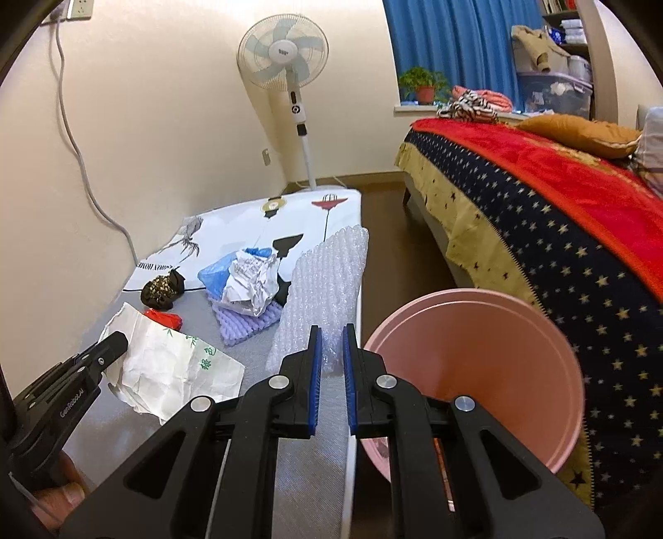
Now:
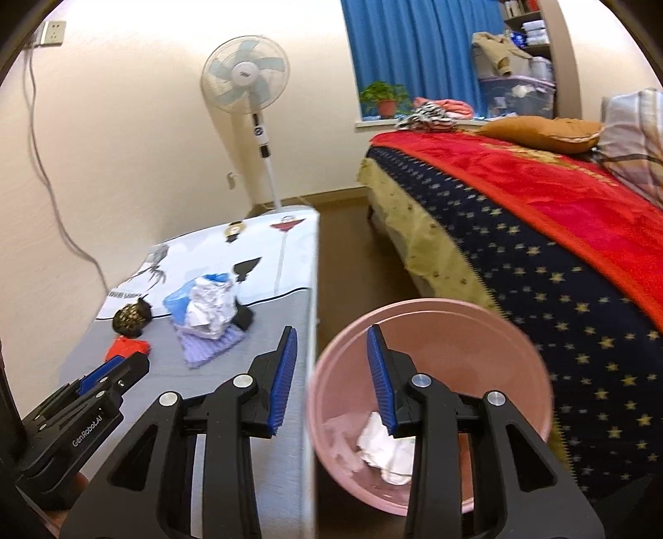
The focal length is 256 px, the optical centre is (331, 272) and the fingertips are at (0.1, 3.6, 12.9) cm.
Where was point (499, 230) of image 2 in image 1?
[548, 227]
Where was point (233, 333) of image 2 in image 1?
[275, 311]
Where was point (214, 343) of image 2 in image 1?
[254, 320]
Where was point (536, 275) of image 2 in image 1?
[582, 276]
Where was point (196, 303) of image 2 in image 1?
[236, 277]
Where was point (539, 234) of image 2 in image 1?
[587, 236]
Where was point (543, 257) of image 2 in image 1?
[589, 259]
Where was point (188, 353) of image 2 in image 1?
[224, 329]
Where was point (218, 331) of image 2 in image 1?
[260, 308]
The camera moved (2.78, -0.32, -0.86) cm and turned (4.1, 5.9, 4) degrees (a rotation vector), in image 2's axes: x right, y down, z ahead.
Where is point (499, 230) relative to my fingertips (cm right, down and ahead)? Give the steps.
Same point in image 1: (548, 227)
Lens distortion: too large to triangulate
Depth ≈ 25.1 cm
Right of the camera ≈ 19.8 cm
Down from the camera ≈ -5.0 cm
From the fingertips = (right, down, depth) - fingertips = (19.8, -5.0, 25.1) - (0.1, 3.6, 12.9) = (19.7, -8.6, 12.2) cm
Between the fingers? no
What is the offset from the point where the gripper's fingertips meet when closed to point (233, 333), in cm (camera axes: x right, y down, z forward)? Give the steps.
Same point in image 1: (275, 311)
Lens distortion: too large to triangulate
Depth ≈ 28.6 cm
Right of the camera ≈ -11.8 cm
Down from the camera ≈ 7.4 cm
From the fingertips = (right, down, depth) - fingertips = (-11.8, 7.4, 28.6) - (0.1, 3.6, 12.9) = (-11.9, 3.8, 15.7) cm
Between the fingers? no
